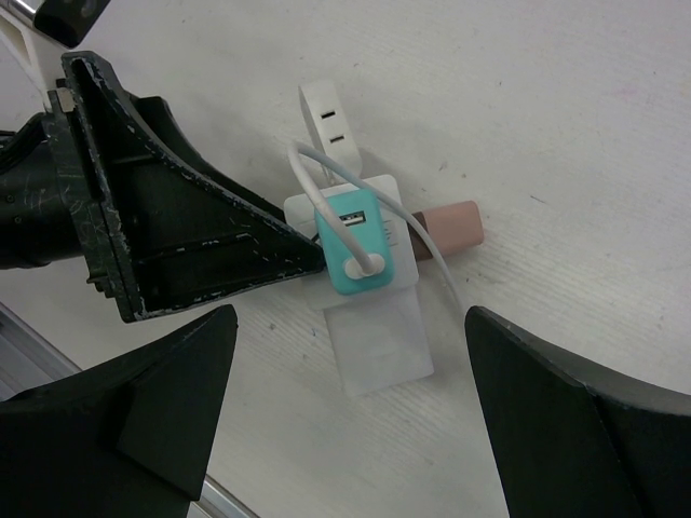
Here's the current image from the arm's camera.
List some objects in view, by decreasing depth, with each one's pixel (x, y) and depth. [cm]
pink eraser: [457, 228]; 23.5 cm
white power strip: [378, 338]; 22.6 cm
white power adapter: [326, 123]; 20.9 cm
teal usb charger: [360, 210]; 16.8 cm
white charging cable: [370, 264]; 16.2 cm

